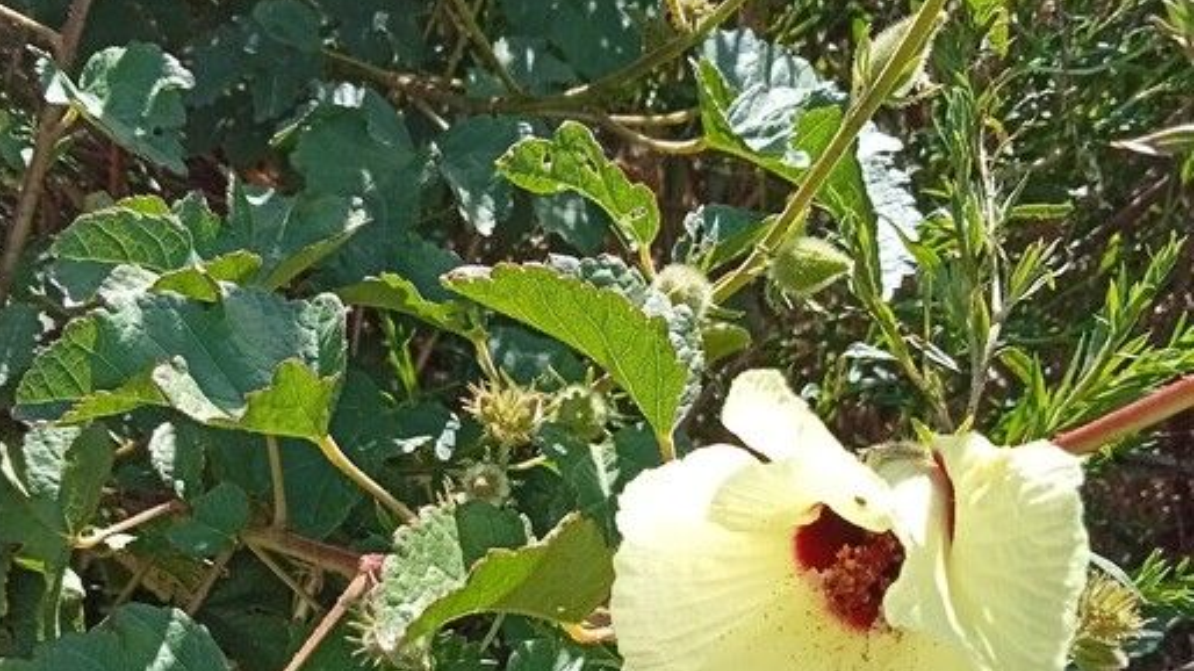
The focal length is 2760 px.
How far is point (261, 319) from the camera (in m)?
0.631
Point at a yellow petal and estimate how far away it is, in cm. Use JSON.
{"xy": [804, 446], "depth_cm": 52.4}
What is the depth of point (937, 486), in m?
0.533
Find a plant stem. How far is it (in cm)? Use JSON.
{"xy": [856, 117], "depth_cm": 58.6}
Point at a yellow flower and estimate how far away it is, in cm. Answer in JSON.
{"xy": [853, 623], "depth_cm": 55.8}
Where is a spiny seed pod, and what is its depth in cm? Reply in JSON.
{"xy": [1106, 625], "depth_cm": 60.2}
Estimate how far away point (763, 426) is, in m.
0.531
